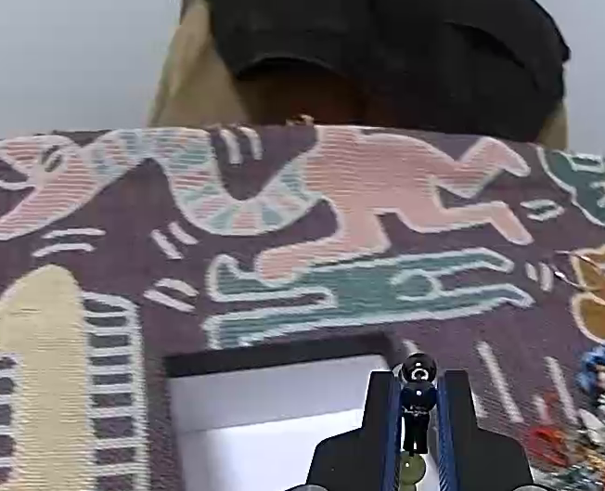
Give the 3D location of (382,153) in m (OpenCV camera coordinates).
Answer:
(0.065, -0.076, 0.465)

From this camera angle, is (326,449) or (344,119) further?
(344,119)

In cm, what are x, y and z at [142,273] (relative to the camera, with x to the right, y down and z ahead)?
(-10.3, 1.8, 35.8)

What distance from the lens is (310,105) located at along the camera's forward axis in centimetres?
66.9

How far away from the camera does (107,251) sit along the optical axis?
0.368 metres

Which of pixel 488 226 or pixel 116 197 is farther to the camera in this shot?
pixel 488 226

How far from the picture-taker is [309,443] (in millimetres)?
272

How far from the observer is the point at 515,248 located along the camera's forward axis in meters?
0.432

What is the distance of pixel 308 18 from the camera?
1.959ft

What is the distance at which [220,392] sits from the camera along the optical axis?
0.253 metres

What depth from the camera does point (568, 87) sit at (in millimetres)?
1274

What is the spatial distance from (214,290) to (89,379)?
0.100 m

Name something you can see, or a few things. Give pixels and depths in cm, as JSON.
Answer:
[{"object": "open box", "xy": [262, 412], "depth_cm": 27.1}, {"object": "patterned cloth", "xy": [39, 338], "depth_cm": 30.1}]

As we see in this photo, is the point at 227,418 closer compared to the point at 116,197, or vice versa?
the point at 227,418

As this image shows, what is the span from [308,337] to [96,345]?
12.4 centimetres

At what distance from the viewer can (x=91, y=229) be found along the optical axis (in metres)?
0.382

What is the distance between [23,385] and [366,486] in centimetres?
25.5

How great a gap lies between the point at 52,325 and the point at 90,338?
0.026 metres
